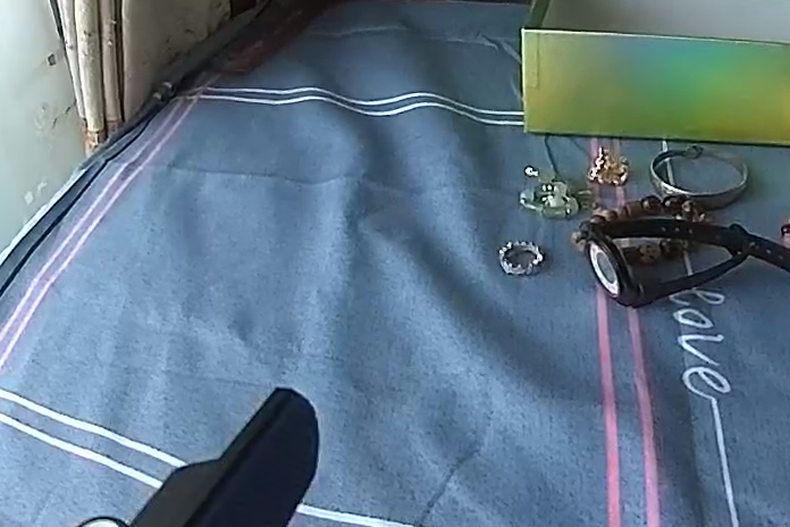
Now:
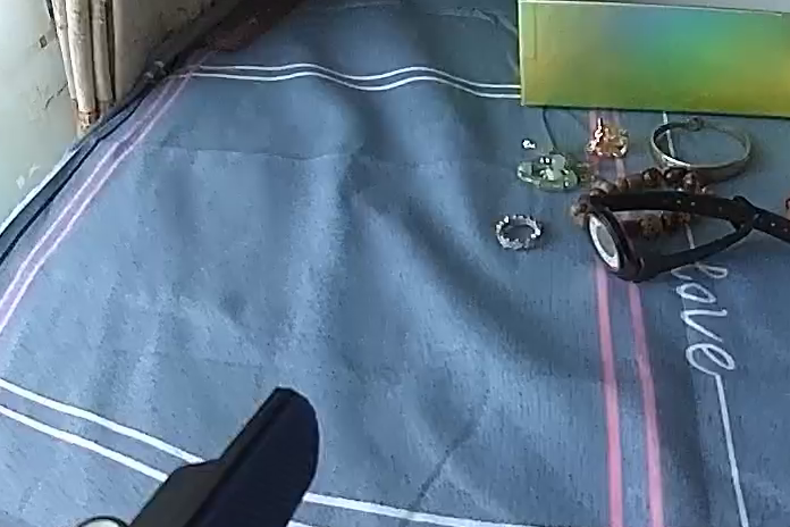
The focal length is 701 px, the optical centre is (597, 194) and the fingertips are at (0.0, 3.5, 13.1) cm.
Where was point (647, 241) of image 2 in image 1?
[646, 268]
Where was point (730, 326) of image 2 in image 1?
[726, 351]
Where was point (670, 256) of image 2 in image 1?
[668, 282]
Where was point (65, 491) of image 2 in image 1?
[77, 503]
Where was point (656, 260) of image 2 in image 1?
[655, 286]
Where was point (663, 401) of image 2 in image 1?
[660, 423]
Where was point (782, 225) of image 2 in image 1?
[778, 252]
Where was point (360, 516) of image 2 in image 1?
out of view
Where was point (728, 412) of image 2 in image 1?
[723, 434]
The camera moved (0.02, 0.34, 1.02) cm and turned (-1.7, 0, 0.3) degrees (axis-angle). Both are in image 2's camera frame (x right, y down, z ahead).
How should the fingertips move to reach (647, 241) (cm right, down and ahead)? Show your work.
In image 1: (646, 268)
Lens distortion: small
Without the rotation = (646, 268) rotated by (1.7, 0, -0.3) degrees = (646, 247)
Disparity in y = 247 - 241 = 6 px, too small to triangulate
Depth by eye ≈ 34.5 cm
Right of the camera = (x - centre x) × depth / focal length = (647 - 597) × 34.5 / 701 = 2.5 cm
Down from the camera = (y - centre y) × depth / focal length = (241 - 194) × 34.5 / 701 = 2.3 cm
From the fingertips = (right, down, depth) - fingertips = (2.5, 2.3, 34.5) - (0.0, 3.5, 13.1) = (2.5, -1.2, 21.4) cm
Would the fingertips close on that exact spot? no
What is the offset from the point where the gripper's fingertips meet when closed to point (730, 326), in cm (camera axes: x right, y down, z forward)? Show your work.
In image 1: (726, 351)
Lens distortion: small
Without the rotation = (726, 351) rotated by (1.7, 0, -0.3) degrees = (726, 329)
Disparity in x = 726 - 730 = -4 px, too small to triangulate
Depth by eye ≈ 30.1 cm
Right of the camera ≈ 5.8 cm
Down from the camera ≈ 5.8 cm
From the fingertips = (right, down, depth) - fingertips = (5.8, 5.8, 30.1) - (0.0, 3.5, 13.1) = (5.8, 2.3, 17.0) cm
Would the fingertips close on that exact spot? no
